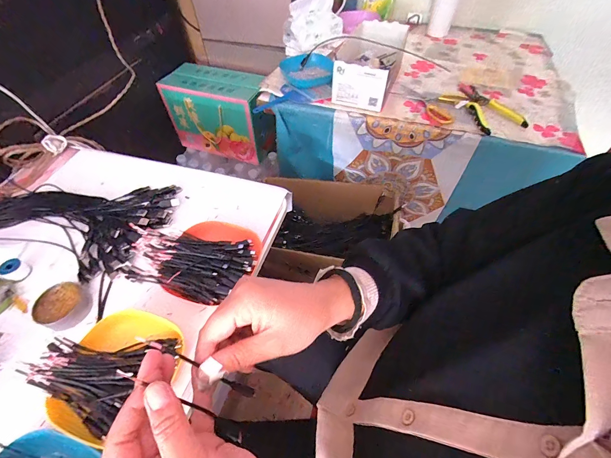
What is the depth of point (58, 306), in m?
0.41
